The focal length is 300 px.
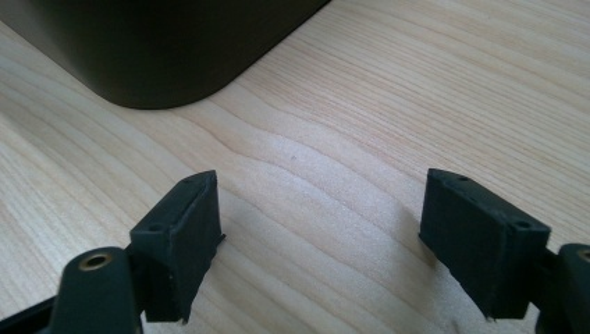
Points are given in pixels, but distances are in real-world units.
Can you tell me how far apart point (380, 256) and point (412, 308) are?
0.057 ft

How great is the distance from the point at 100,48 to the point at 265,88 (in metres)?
0.064

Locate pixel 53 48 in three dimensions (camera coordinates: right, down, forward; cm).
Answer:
(-9.5, -4.7, 11.9)

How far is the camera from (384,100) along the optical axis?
13.5cm

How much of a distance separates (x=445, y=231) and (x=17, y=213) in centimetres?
14.2

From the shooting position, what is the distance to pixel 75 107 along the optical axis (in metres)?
0.133

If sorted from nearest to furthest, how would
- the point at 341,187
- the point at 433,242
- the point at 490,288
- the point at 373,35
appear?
the point at 490,288 < the point at 433,242 < the point at 341,187 < the point at 373,35

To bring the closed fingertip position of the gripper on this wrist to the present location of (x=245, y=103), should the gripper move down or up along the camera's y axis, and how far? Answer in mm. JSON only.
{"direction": "up", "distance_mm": 34}

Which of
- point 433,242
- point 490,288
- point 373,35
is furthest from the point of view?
point 373,35

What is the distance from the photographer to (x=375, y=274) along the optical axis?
97 mm

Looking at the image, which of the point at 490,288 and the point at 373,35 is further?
the point at 373,35

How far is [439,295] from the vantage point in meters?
0.094

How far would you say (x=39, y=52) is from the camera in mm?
151

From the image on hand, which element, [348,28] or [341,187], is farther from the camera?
[348,28]

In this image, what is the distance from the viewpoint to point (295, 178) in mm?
115

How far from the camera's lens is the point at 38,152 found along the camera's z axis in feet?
0.398

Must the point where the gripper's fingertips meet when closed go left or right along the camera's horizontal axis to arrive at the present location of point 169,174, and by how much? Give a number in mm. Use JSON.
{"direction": "left", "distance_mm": 57}

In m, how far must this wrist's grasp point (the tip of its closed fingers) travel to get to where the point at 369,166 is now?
0.022

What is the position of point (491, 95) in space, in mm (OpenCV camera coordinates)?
(90, -32, 136)

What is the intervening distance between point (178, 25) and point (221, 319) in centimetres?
9.7

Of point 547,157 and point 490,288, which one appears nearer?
point 490,288

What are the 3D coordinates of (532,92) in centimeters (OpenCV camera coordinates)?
(10.9, -3.4, 13.7)

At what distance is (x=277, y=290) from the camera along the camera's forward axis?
0.313ft

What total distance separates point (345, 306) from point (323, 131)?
0.219ft

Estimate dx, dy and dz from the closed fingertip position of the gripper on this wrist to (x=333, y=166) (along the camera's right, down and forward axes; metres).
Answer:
(0.006, -0.007, 0.005)

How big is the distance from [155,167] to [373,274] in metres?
0.089

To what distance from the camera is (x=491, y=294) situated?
0.209 ft
